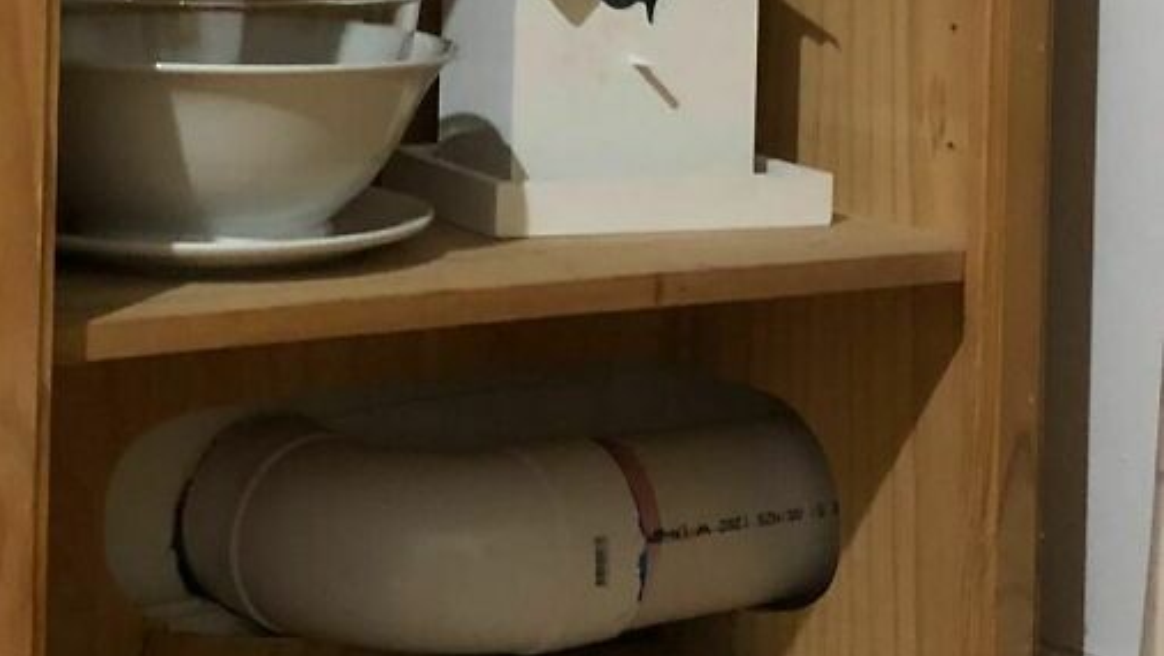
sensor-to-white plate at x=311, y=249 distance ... 2.0 m.
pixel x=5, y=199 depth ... 1.8 m.
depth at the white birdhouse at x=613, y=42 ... 2.2 m.
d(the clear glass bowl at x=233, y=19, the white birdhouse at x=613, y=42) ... 0.2 m.
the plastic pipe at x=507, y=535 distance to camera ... 2.2 m.
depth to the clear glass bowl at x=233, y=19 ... 2.1 m.
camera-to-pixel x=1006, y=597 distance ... 2.2 m.
